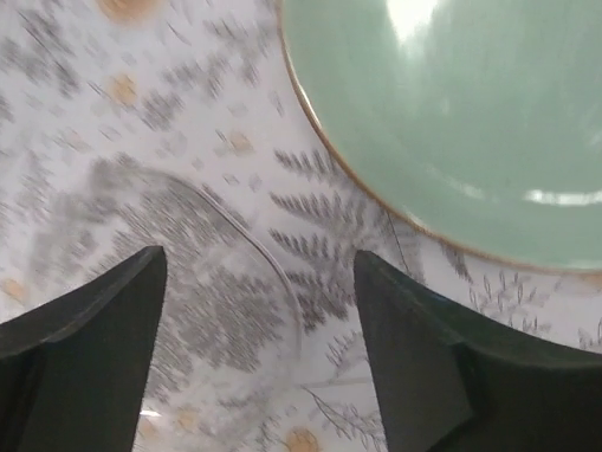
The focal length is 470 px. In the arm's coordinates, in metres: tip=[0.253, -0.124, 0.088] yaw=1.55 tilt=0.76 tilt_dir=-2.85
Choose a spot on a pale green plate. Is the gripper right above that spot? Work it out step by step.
Pale green plate: pixel (470, 50)
Going straight down, the gripper lands at: (303, 218)
Offset right in the image ≈ 0.066 m
Offset up in the image ≈ 0.069 m
Image right, in the arm's axes = (cos(yaw), sin(yaw)) = (cos(1.55), sin(1.55)) = (0.021, 1.000)
Image up, in the arm's axes = (-sin(yaw), cos(yaw)) = (-1.000, 0.021)
Move = offset right × image right + offset up × image up = 0.066 × (0.021, 1.000) + 0.069 × (-1.000, 0.021) = (-0.068, 0.067) m
Target = tip + move = (0.253, -0.124) + (-0.068, 0.067) = (0.185, -0.057) m
Distance to move = √((-0.068)² + 0.067²) = 0.095 m
Lined up (within 0.02 m)? 0.095 ≥ 0.02, so no
